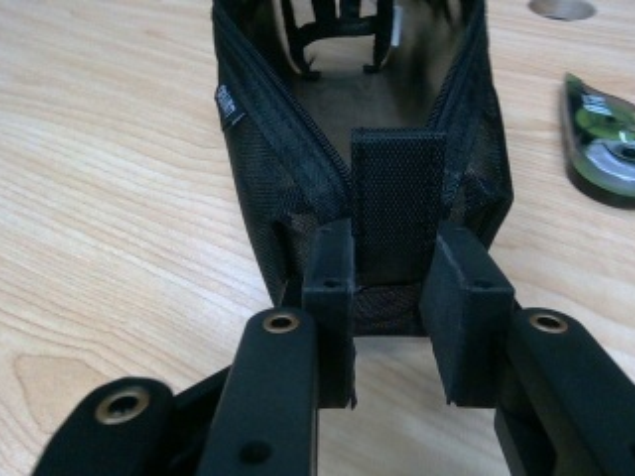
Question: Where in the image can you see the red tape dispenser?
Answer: I can't find the red tape dispenser in this picture.

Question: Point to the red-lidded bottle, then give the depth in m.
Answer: I don't see any red-lidded bottle in this image.

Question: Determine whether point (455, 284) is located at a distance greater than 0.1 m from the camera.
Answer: No.

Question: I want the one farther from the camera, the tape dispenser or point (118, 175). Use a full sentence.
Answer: Comparing the tape dispenser with point (118, 175), the object at greater depth is point (118, 175).

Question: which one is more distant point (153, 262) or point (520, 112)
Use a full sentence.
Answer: Seen from the camera, of point (153, 262) and point (520, 112) the further one is point (520, 112).

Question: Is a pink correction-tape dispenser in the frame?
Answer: No.

